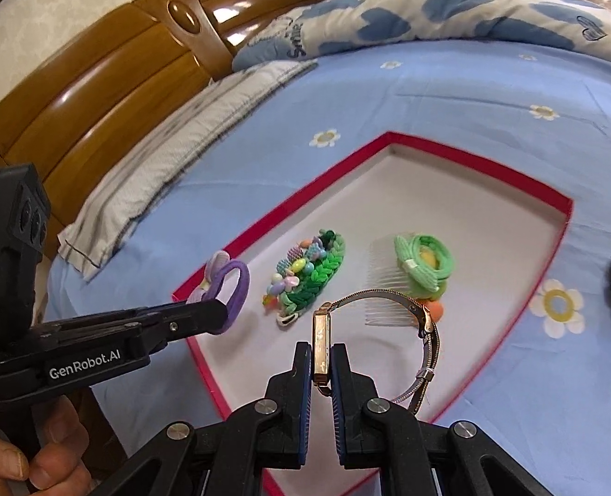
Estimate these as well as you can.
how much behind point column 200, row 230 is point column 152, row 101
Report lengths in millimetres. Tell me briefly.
My estimate is 412 mm.
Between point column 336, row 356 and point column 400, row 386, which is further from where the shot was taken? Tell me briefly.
Point column 400, row 386 is further.
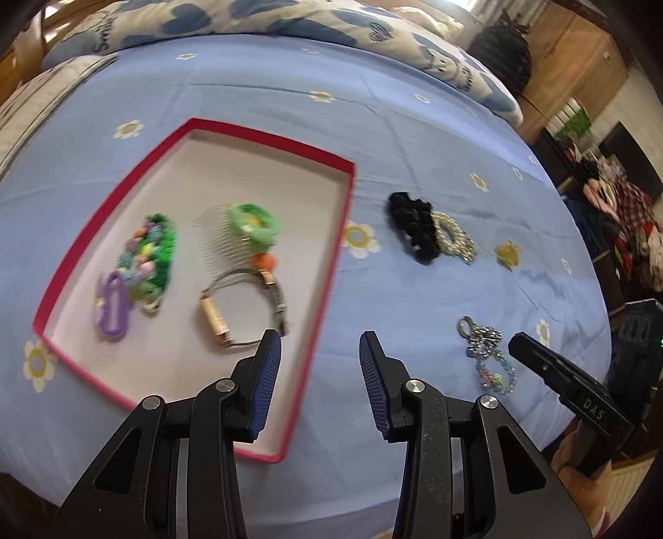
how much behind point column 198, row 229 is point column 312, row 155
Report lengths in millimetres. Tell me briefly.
My estimate is 64 mm.
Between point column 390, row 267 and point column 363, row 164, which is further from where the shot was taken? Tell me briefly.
Point column 363, row 164 is further.
